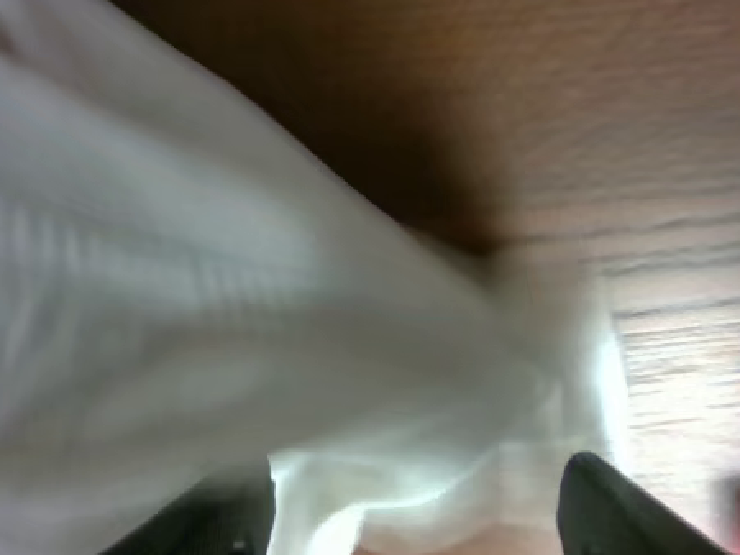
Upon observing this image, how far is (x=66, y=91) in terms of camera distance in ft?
0.327

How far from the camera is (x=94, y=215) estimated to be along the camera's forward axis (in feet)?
0.346

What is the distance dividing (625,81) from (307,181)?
0.207 feet

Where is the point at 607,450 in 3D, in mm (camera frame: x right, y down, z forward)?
(58, 42, 125)

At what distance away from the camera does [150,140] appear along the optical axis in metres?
0.101

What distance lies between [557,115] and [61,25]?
0.299 ft

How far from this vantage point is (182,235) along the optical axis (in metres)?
0.106

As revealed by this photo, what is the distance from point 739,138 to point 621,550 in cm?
8.1

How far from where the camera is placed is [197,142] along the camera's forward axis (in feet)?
0.329

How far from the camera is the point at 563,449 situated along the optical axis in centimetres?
12.4

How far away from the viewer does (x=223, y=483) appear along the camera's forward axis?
0.077 m

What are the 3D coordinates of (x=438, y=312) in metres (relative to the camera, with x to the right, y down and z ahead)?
(0.015, 0.007, 0.110)

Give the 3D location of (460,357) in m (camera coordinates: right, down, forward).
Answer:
(0.020, 0.017, 0.113)

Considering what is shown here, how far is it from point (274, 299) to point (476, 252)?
0.043 m

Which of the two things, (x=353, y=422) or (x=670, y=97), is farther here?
(x=353, y=422)

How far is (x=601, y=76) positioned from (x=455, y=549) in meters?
0.120

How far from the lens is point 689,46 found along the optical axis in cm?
9.4

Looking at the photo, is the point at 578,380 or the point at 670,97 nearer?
the point at 670,97

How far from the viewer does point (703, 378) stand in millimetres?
116

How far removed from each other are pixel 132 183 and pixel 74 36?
0.026 metres

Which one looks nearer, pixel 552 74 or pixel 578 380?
pixel 552 74
